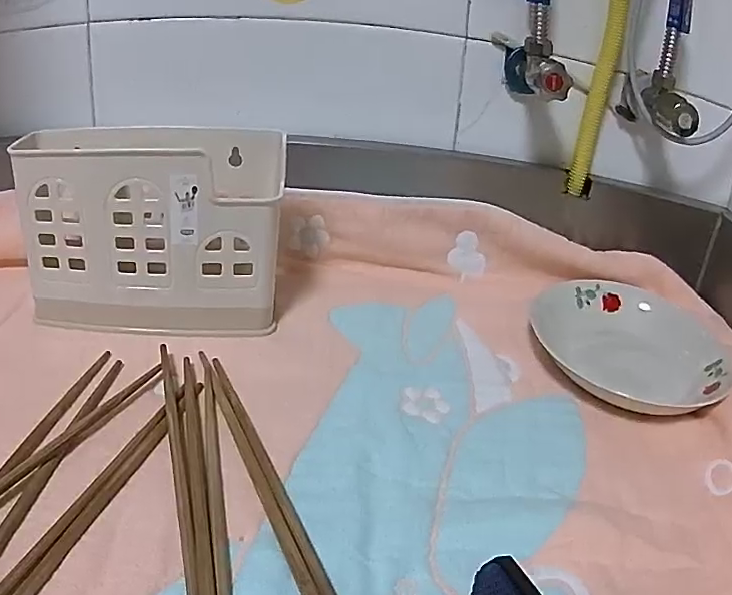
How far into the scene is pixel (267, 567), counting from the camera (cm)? The depth is 27.4 centimeters.
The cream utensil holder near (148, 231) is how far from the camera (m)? About 0.404 meters from the camera.
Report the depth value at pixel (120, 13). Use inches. Estimated at 18.6 inches.
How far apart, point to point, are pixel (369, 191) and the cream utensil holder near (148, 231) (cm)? The distance is about 21.3 centimeters.
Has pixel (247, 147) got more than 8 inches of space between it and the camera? yes
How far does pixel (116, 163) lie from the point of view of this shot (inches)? Pixel (116, 163) sits about 14.8 inches away.
